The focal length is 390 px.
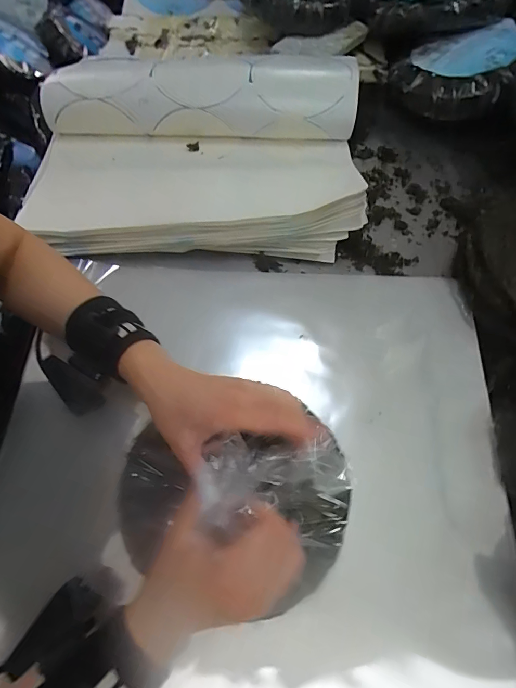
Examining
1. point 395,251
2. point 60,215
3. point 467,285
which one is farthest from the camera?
point 60,215

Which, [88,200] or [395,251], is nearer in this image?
[395,251]

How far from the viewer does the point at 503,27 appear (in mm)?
544

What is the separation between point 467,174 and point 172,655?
639mm

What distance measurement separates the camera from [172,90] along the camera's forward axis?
0.524 meters

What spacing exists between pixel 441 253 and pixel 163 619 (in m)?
0.486

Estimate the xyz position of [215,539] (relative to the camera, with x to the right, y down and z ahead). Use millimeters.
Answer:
(-30, 138, 274)

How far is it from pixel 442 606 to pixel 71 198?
2.179ft

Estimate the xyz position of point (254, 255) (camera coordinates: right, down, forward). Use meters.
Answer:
(-0.004, -0.113, 0.492)

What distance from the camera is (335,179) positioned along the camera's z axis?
51.1cm

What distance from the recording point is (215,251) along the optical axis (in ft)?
1.601

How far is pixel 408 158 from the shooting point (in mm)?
565

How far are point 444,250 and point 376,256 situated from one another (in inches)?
3.57

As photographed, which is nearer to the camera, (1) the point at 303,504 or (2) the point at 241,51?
(1) the point at 303,504

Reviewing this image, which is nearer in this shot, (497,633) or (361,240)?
(497,633)

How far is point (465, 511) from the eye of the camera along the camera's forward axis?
37.5cm

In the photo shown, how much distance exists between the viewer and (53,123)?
53.5 cm

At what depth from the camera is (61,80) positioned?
0.529 metres

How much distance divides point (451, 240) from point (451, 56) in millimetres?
284

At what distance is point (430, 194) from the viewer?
531 mm

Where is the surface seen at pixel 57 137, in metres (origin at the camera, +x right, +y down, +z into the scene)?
(-0.290, -0.299, 0.559)

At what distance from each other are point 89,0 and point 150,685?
1302 mm

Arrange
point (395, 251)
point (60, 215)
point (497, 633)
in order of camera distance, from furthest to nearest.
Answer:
point (60, 215), point (395, 251), point (497, 633)
